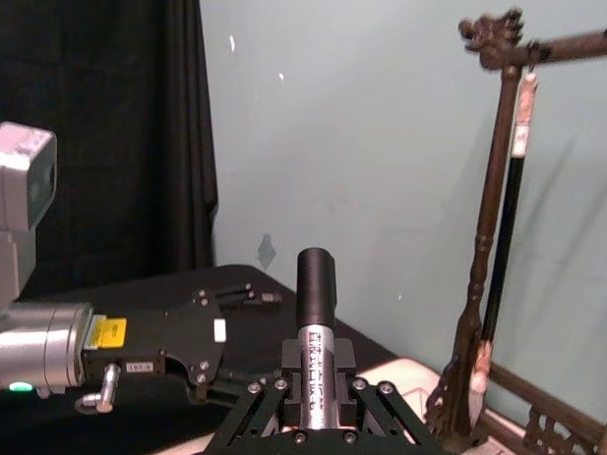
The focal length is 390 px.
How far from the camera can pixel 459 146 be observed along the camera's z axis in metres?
0.430

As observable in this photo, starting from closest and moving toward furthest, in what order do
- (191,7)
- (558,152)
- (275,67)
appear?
(558,152) < (275,67) < (191,7)

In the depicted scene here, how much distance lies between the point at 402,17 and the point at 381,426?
1.551ft

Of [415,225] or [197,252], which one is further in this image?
[197,252]

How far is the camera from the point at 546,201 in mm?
364

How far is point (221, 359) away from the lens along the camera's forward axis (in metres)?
0.283

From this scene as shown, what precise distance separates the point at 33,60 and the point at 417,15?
2.261 feet

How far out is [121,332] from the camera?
0.278 m

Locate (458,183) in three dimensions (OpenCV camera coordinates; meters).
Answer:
(0.174, -0.050, 0.436)

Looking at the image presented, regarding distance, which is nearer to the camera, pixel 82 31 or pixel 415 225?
pixel 415 225

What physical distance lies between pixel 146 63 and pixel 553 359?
0.897 meters

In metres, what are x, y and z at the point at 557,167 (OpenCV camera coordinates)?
(0.231, -0.055, 0.353)

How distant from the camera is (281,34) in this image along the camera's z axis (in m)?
0.657

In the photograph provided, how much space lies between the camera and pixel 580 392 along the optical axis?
1.164ft

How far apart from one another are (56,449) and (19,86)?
659 mm

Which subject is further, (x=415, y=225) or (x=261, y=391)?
(x=415, y=225)

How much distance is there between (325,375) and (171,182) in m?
0.827

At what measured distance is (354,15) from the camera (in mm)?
523

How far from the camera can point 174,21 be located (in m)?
0.823

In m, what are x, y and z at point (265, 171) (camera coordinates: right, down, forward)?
(-0.075, -0.110, 0.758)

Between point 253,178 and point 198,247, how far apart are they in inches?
9.92

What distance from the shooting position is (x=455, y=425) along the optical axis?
0.338 metres

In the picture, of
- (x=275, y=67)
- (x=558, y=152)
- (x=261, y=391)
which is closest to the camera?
(x=261, y=391)
